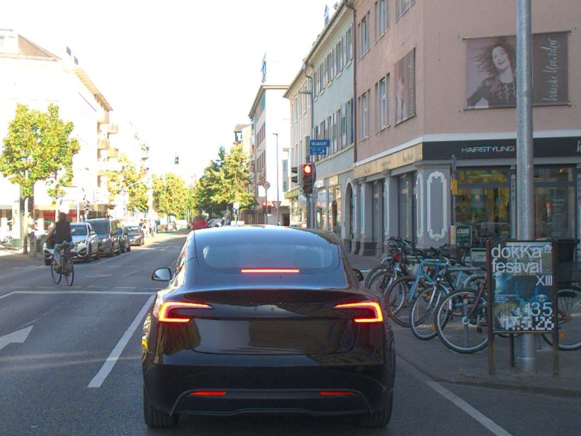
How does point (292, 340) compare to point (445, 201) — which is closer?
point (292, 340)

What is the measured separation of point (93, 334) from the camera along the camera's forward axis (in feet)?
38.0

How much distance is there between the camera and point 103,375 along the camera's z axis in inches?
337

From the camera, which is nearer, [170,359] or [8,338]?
[170,359]

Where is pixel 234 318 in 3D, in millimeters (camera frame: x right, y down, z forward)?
(-370, 636, 5755)

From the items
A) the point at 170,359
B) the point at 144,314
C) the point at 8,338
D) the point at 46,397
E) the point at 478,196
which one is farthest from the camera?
the point at 478,196

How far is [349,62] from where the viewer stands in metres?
42.2

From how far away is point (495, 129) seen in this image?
27183mm

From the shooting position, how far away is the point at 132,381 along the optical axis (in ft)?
27.1

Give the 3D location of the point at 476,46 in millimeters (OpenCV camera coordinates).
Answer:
(5717, -5063, 27326)

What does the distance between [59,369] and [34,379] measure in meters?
0.51

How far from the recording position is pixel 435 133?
27.7 meters

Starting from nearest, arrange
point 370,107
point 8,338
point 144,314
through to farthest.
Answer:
point 8,338 < point 144,314 < point 370,107

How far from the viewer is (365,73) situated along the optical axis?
3747 centimetres

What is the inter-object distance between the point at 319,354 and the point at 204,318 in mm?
783

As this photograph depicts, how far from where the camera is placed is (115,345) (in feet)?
35.3

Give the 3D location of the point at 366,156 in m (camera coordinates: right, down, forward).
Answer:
(3.23, -2.52, 37.74)

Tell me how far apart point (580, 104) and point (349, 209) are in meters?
18.0

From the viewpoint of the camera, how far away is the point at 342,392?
5741 mm

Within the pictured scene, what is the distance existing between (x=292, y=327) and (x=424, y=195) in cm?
2245

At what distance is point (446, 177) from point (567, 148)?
3.62 meters

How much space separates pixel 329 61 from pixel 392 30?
1622 cm

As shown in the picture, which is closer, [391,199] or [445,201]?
[445,201]
